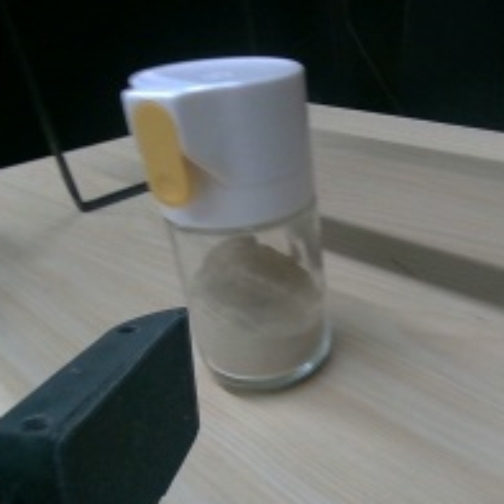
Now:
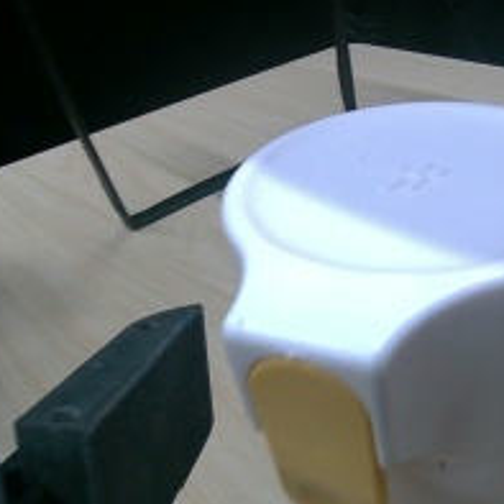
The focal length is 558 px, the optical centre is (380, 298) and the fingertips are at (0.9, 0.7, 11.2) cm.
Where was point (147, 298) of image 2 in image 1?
[93, 248]
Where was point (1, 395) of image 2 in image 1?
out of view
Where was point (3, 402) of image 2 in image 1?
out of view
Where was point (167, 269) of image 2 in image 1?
[110, 233]
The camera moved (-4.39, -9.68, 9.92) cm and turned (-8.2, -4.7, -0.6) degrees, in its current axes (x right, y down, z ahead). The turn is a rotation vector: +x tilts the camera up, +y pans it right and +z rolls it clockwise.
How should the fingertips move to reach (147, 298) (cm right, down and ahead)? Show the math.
Same point in image 1: (93, 248)
Lens distortion: small
With the camera's turn undone = (93, 248) rotated by (8.2, 4.7, 0.6) degrees = (144, 167)
Parallax in y = 167 − 298 = -131 px
Pixels from centre = 167 − 298 = -131 px
Depth = (focal length × move down − pixels from centre × move ahead) / parallax = (558 × (-9.68) − (-131) × 9.92) / (-131) = (-5401.44 − (-1299.52)) / (-131) = -4101.92 / (-131) = 31.3 cm
Right of the camera = (x − centre x) × depth / focal length = (147 − 380) × 31.3 / 558 = -13.1 cm
Down from the camera = (y − centre y) × depth / focal length = (298 − 298) × 31.3 / 558 = 0.0 cm
Offset = (right, down, depth) − fingertips = (-13.1, 0.0, 31.3) − (0.9, 0.7, 11.2) = (-14.0, -0.7, 20.1) cm
Would closing now pinch that exact spot? no
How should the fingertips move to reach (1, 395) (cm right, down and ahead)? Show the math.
Same point in image 1: out of view, so can't triangulate
Depth by eye ≈ 25.8 cm
Right of the camera ≈ -17.7 cm
Down from the camera ≈ 4.5 cm
Offset = (right, down, depth) − fingertips = (-17.7, 4.5, 25.8) − (0.9, 0.7, 11.2) = (-18.6, 3.8, 14.6) cm
Would closing now pinch that exact spot? no
